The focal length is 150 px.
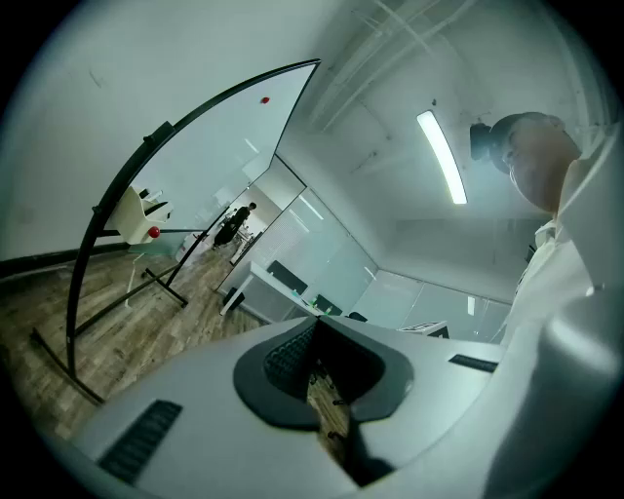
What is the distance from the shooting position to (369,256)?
3004mm

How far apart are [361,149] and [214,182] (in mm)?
2618

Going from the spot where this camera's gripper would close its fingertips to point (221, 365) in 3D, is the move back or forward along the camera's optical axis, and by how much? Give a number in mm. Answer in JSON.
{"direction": "back", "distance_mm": 57}

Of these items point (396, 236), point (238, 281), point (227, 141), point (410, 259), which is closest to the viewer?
point (227, 141)

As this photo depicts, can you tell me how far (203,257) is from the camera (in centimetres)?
254.5

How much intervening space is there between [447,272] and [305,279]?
96.52 inches

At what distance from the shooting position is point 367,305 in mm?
2766

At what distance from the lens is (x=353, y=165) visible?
8.840 feet

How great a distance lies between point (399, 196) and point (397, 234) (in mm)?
1003

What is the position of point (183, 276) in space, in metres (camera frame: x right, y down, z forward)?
(-1.741, 0.415, 1.584)

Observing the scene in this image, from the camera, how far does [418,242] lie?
106.62 inches

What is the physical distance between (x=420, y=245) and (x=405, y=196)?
1.05 m

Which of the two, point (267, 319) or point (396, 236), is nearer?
point (267, 319)

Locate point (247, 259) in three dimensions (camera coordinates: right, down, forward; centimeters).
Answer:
(-100.9, 21.7, 213.5)

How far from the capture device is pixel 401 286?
2514 mm

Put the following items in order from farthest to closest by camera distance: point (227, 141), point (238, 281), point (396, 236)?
1. point (396, 236)
2. point (238, 281)
3. point (227, 141)

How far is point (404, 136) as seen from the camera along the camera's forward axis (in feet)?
5.36

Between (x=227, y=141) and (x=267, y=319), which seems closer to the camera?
(x=227, y=141)

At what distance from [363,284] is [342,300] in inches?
22.94

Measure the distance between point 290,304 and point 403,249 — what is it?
2608mm

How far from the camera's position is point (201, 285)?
1778 millimetres

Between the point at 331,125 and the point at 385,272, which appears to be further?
the point at 385,272

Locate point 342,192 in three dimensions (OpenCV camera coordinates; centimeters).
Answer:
(56.1, -100.8, 265.8)

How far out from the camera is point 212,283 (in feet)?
6.76

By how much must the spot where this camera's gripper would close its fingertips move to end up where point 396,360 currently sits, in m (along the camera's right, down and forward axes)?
(0.034, 0.005, -0.053)

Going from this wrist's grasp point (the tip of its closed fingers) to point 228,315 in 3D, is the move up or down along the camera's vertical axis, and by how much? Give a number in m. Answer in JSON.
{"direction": "down", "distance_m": 0.886}

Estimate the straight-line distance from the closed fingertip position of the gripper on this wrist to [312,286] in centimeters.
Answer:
255.6
